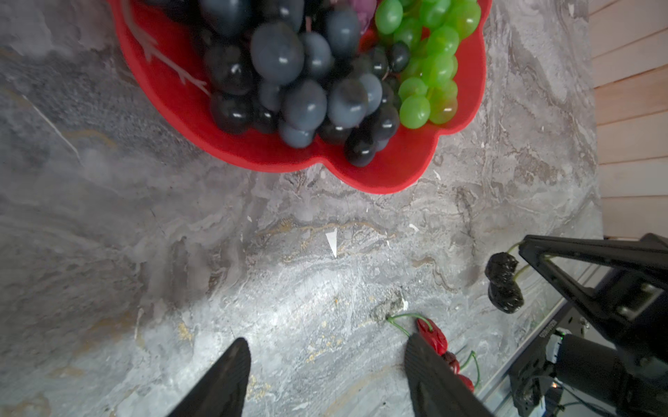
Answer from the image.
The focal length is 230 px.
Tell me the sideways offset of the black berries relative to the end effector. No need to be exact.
16 centimeters right
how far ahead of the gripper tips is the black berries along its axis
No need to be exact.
10 centimeters
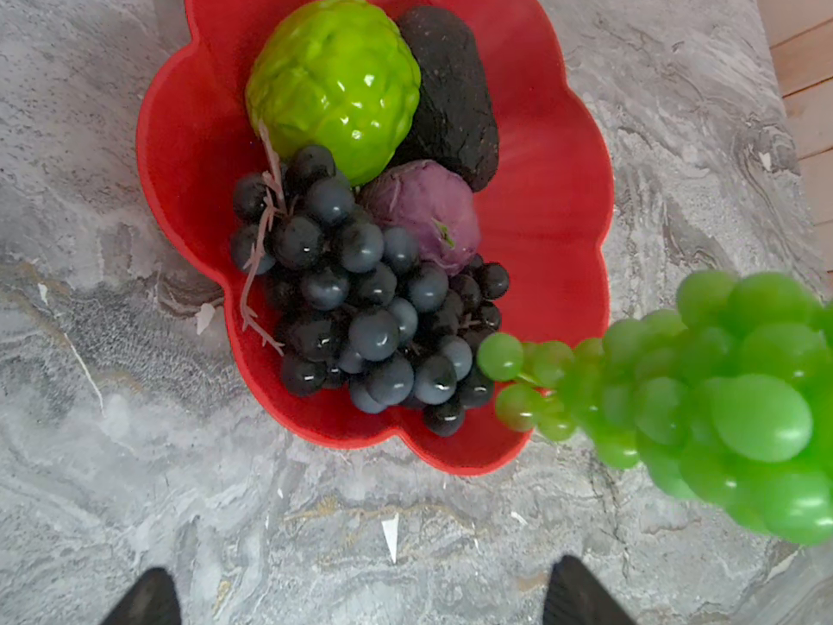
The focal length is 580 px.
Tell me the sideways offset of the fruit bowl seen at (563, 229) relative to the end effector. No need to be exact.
12 centimeters right
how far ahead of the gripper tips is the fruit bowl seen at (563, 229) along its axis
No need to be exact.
24 centimeters
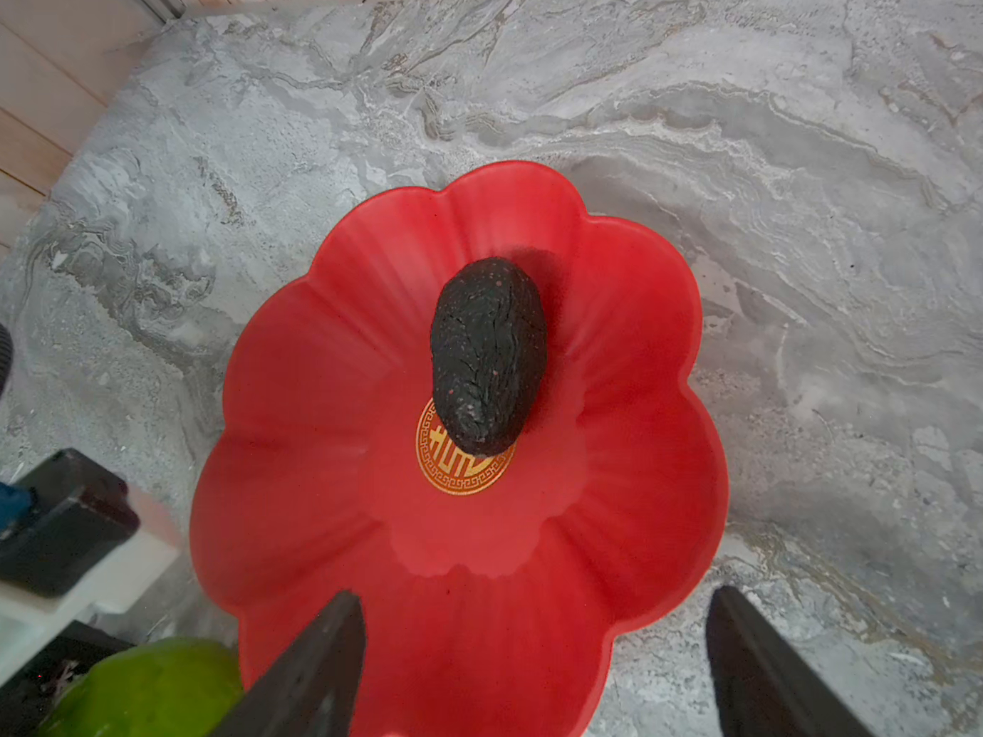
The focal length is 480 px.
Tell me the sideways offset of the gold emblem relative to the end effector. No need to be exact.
3 centimeters left
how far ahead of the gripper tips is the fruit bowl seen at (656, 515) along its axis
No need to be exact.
8 centimeters
